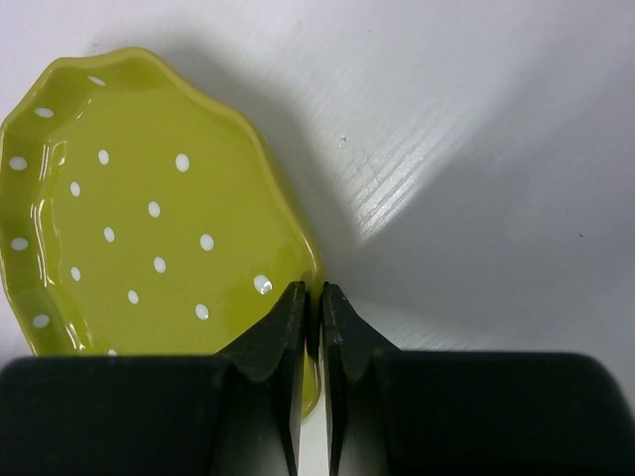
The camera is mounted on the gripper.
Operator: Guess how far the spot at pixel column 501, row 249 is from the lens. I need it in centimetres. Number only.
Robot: 12.9
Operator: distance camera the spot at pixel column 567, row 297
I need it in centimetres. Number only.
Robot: 12.4
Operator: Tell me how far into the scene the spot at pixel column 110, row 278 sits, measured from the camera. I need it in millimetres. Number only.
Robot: 191
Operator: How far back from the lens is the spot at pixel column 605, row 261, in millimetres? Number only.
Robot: 118
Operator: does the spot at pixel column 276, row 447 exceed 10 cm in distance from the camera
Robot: No.
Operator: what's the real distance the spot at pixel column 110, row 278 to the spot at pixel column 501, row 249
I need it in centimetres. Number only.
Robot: 17.4
